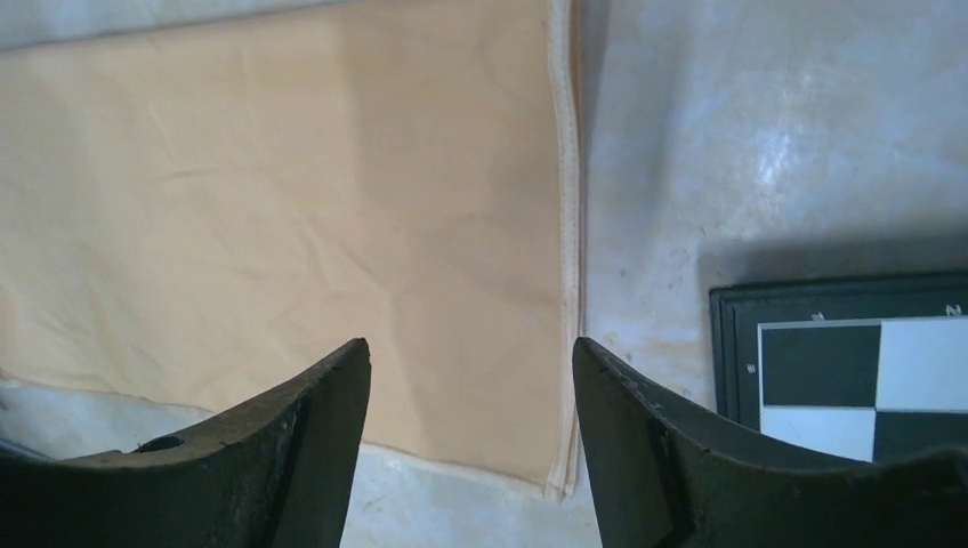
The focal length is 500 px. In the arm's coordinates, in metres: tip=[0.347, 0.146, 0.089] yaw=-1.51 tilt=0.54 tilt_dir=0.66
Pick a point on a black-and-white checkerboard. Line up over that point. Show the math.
Black-and-white checkerboard: at (862, 377)
Going straight down, the gripper lands at: (527, 258)
Gap right in the image ≈ 0.125 m
Gap up in the image ≈ -0.019 m
Image right, in the arm's axes = (cos(yaw), sin(yaw)) = (cos(-1.51), sin(-1.51)) = (0.061, -0.998)
Image up, in the arm's axes = (-sin(yaw), cos(yaw)) = (0.998, 0.061)
Move = gap right × image right + gap up × image up = 0.125 × (0.061, -0.998) + (-0.019) × (0.998, 0.061) = (-0.011, -0.126) m
New position = tip + move = (0.347, 0.146) + (-0.011, -0.126) = (0.336, 0.020) m
Distance to move = √((-0.011)² + (-0.126)²) = 0.126 m
Lined up to begin with (within 0.02 m)? 0.126 ≥ 0.02, so no
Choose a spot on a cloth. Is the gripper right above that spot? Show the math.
Cloth: at (290, 176)
Going straight down, the gripper lands at: (527, 258)
Gap right in the image ≈ -0.116 m
Gap up in the image ≈ 0.026 m
Image right, in the arm's axes = (cos(yaw), sin(yaw)) = (cos(-1.51), sin(-1.51)) = (0.061, -0.998)
Image up, in the arm's axes = (-sin(yaw), cos(yaw)) = (0.998, 0.061)
Move = gap right × image right + gap up × image up = -0.116 × (0.061, -0.998) + 0.026 × (0.998, 0.061) = (0.019, 0.117) m
New position = tip + move = (0.347, 0.146) + (0.019, 0.117) = (0.366, 0.263) m
Distance to move = √(0.019² + 0.117²) = 0.119 m
Lined up (within 0.02 m)? 0.119 ≥ 0.02, so no
